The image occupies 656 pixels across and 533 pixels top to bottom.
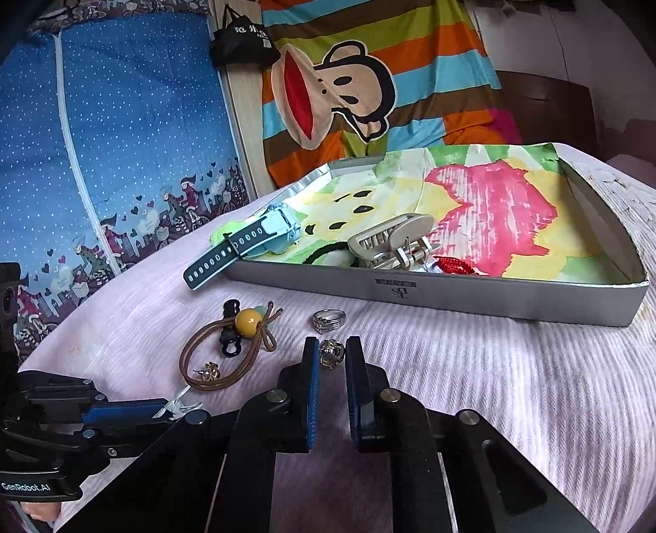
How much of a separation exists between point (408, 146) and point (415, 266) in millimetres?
1078

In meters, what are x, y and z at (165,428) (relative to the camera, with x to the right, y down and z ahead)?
(-0.077, 0.075, 0.087)

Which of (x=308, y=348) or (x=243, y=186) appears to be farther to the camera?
(x=243, y=186)

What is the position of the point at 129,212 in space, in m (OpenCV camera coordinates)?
(-0.667, -0.190, 0.683)

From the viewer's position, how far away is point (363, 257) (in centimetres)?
15.6

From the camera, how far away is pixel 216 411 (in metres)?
0.12

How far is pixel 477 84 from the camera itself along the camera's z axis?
906mm

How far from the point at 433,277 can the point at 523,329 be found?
2.37 inches

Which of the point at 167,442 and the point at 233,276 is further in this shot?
the point at 233,276

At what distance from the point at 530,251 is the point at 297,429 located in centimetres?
19.4

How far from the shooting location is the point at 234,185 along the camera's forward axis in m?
1.14

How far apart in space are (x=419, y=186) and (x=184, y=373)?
303 millimetres

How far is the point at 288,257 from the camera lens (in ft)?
0.79

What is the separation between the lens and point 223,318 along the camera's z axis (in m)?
0.18

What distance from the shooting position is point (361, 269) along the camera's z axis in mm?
147

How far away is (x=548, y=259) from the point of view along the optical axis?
140 mm

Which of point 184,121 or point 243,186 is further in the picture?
point 243,186

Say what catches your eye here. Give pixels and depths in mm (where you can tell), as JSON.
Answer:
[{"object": "gold stud", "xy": [330, 352], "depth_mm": 130}, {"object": "silver ring", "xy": [328, 320]}, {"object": "grey box", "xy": [496, 296], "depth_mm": 114}, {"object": "blue watch", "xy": [258, 238], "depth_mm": 206}]
